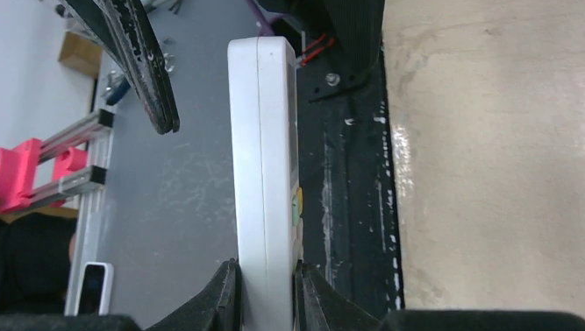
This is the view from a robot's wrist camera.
The distance from the camera to point (14,105) is 2066 millimeters.
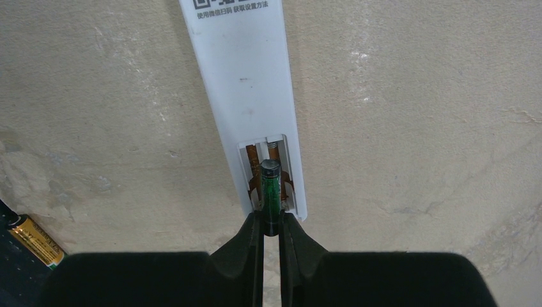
The distance from the camera to point (170,197) is 164 millimeters.
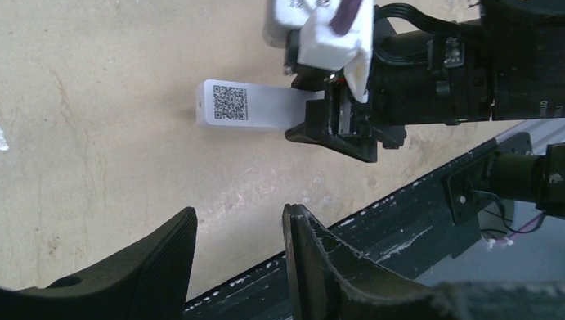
The distance from the camera to point (306,86) is 307 millimeters.
